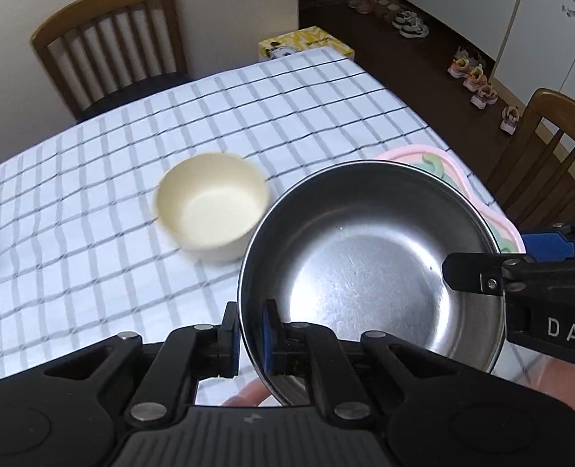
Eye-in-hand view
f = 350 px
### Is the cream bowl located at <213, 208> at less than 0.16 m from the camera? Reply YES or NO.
NO

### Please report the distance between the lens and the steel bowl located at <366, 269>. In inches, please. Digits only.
7.1

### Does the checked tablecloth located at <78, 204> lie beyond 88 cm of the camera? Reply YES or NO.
NO

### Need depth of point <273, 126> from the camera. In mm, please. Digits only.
455

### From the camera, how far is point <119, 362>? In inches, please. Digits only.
3.0

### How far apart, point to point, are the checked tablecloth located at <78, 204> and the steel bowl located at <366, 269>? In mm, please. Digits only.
376

